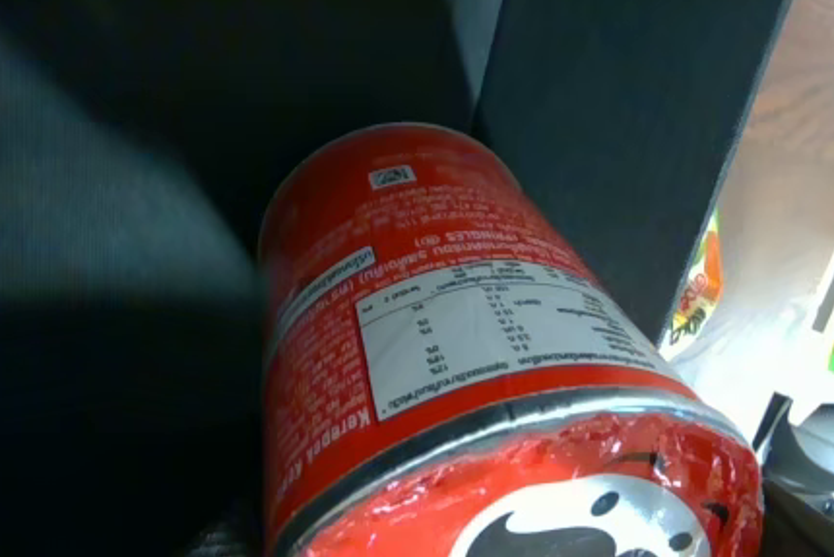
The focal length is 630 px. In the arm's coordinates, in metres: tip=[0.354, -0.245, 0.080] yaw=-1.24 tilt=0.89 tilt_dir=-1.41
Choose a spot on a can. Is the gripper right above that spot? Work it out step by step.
Can: pixel (514, 486)
Spot straight below the gripper: (493, 509)
Offset right in the picture ≈ -0.009 m (measured parallel to the ground, though from here the point appears right of the landing spot)
Offset up in the picture ≈ 0.021 m
Picture right, in the arm's axes = (cos(yaw), sin(yaw)) = (cos(-1.24), sin(-1.24)) = (0.325, -0.946)
Picture up, in the arm's axes = (-sin(yaw), cos(yaw)) = (0.946, 0.325)
Move = offset right × picture right + offset up × picture up = -0.009 × (0.325, -0.946) + 0.021 × (0.946, 0.325) = (0.017, 0.015) m
Target = tip + move = (0.354, -0.245) + (0.017, 0.015) = (0.371, -0.230) m
Distance to move = √(0.017² + 0.015²) = 0.023 m
Lined up (within 0.02 m)? 0.023 ≥ 0.02, so no
